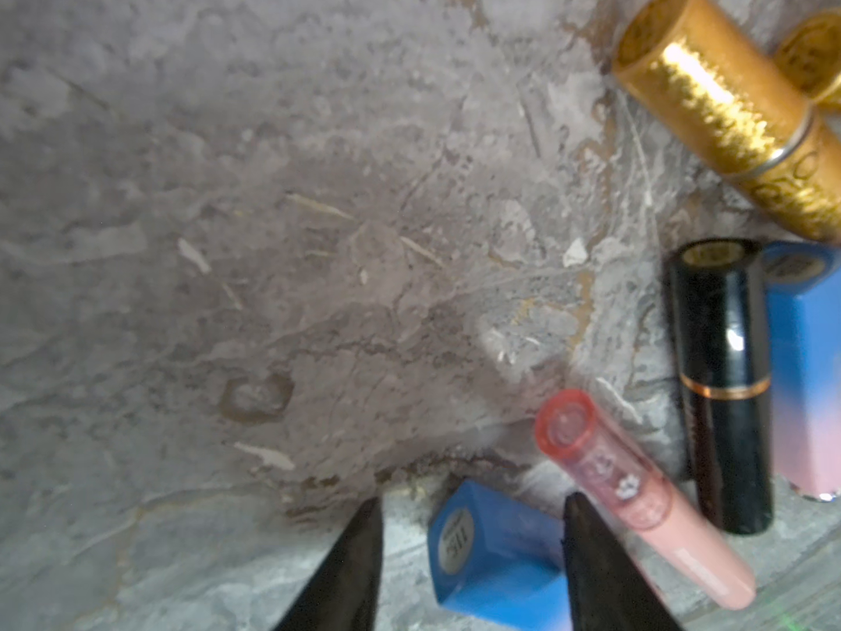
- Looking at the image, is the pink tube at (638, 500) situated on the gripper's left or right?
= right
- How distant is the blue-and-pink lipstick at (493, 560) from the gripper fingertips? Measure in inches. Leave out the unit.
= 0.5
